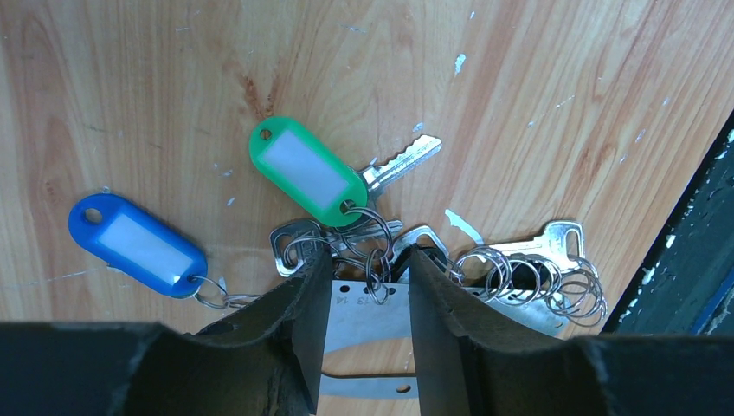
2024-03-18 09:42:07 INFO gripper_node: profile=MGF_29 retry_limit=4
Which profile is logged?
The logged profile is MGF_29.
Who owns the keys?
I can't tell from the photo who owns them.
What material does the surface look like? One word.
Wood
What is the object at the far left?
A blue key tag
how far to the point seen at 307,169 from the fingertips
Give it in centimetres.
4.4 centimeters
